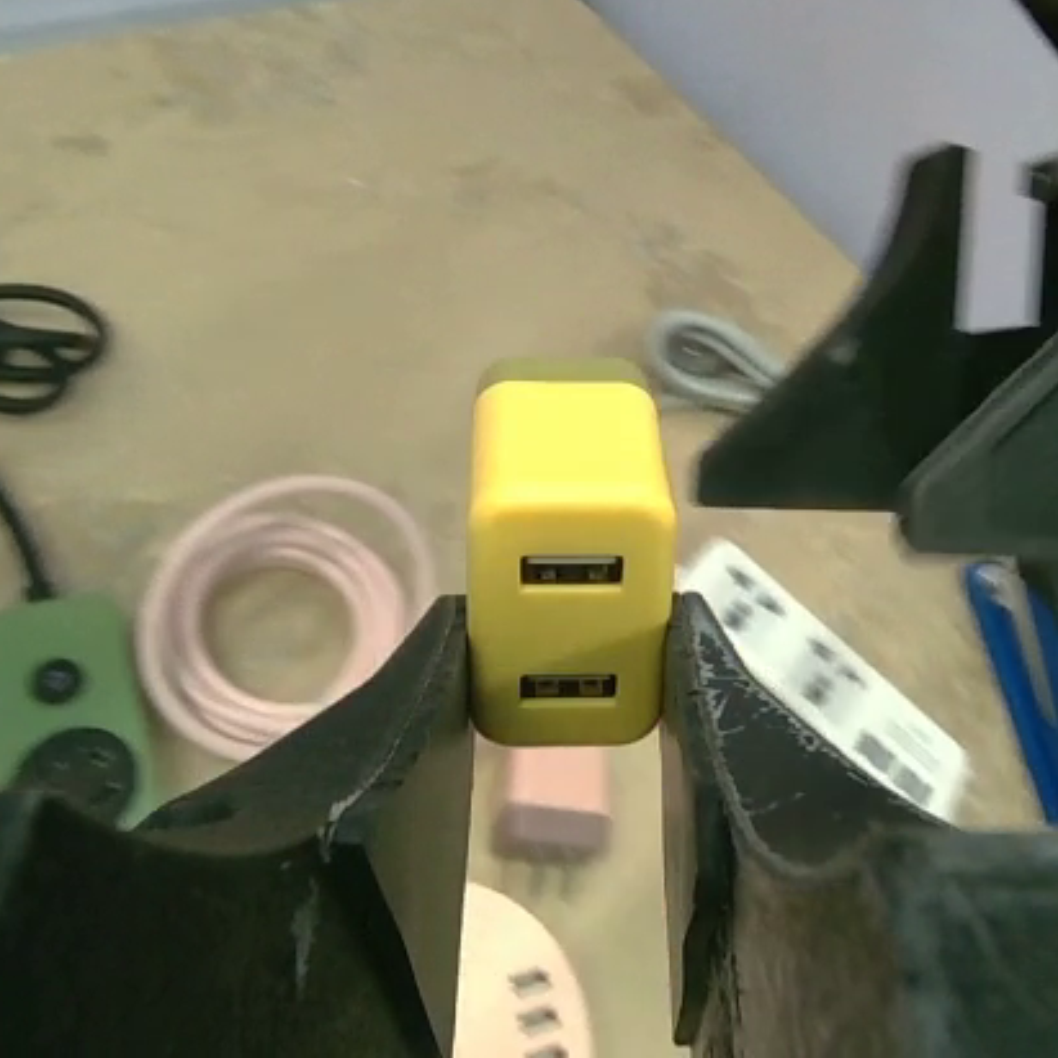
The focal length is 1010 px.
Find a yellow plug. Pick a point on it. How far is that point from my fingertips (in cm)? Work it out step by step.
Where the fingertips would meet: at (577, 617), depth ~ 14.8 cm
Yellow plug: at (572, 529), depth ~ 11.9 cm
Ahead = object depth - fingertip depth = 11.9 - 14.8 = -2.9 cm
Right of the fingertips ~ 0.1 cm
Down from the fingertips ~ -1.5 cm
Straight-line distance = sqrt(ahead**2 + right**2 + down**2) = sqrt((-2.9)**2 + 0.1**2 + (-1.5)**2) = 3.3 cm
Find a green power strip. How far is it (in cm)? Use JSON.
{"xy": [63, 709], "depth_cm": 32.7}
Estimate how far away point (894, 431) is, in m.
0.26
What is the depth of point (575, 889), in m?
0.39
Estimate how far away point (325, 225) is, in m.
0.53
